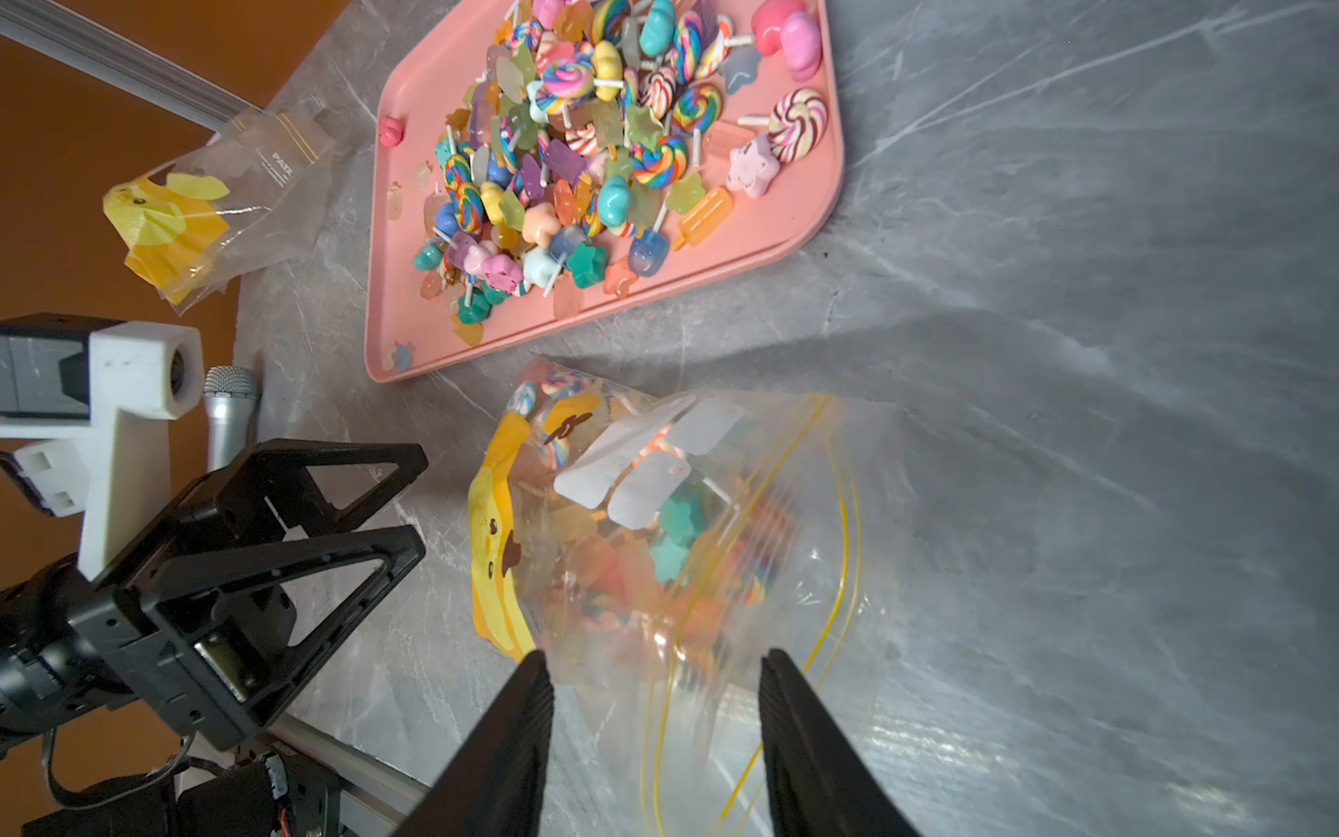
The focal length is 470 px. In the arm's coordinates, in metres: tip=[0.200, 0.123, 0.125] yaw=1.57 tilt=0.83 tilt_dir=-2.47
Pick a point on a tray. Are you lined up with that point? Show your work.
Tray: pixel (415, 344)
Spot straight below the gripper: (814, 585)
Error right in the image ≈ -0.300 m
Error up in the image ≈ 0.136 m
Image right, in the arm's axes = (cos(yaw), sin(yaw)) = (cos(1.57), sin(1.57)) = (0.001, 1.000)
Image up, in the arm's axes = (-sin(yaw), cos(yaw)) = (-1.000, 0.001)
Move = error right × image right + error up × image up = -0.300 × (0.001, 1.000) + 0.136 × (-1.000, 0.001) = (-0.136, -0.300) m
Target = tip + move = (0.200, 0.123) + (-0.136, -0.300) = (0.064, -0.177) m
Distance to move = √((-0.136)² + (-0.300)²) = 0.329 m
Lined up (within 0.02 m)? 0.329 ≥ 0.02, so no
